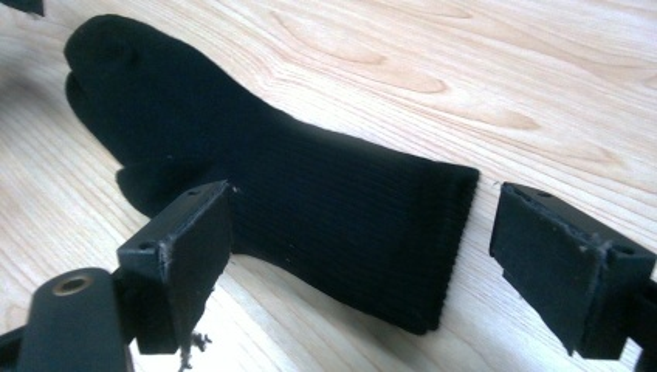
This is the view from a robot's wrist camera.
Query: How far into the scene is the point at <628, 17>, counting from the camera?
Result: 19.7 cm.
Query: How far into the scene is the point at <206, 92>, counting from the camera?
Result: 20.1 cm.
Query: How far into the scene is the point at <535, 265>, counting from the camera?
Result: 8.0 cm.
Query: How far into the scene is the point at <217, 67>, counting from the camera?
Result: 21.3 cm.
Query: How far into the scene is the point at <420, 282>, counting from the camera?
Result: 13.4 cm.
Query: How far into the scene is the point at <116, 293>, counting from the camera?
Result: 6.1 cm.
